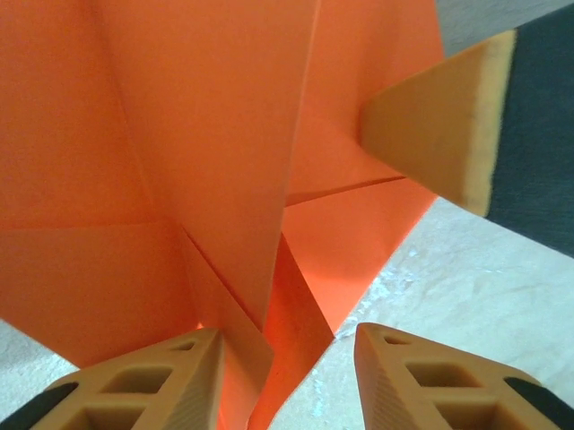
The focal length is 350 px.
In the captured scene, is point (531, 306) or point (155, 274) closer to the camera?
point (155, 274)

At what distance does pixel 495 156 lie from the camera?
0.221ft

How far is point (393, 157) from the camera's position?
0.091 meters

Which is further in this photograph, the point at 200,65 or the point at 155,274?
the point at 155,274

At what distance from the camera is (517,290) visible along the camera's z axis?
6.85 inches

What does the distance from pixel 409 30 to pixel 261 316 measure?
96 mm

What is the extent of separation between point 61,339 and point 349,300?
0.091 metres

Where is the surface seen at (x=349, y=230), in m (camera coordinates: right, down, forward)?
(0.023, 0.006, 0.120)

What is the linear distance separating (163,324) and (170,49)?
7.0 cm

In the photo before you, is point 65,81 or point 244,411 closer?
point 65,81

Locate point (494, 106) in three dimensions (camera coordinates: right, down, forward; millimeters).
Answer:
(40, -20, 66)

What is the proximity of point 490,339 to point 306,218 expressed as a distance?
0.134 meters

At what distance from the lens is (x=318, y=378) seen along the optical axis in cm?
13.8

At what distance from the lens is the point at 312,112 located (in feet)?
0.340

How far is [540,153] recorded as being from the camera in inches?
2.55

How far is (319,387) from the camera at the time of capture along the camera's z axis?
13.9 centimetres

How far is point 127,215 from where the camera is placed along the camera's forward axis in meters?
0.090
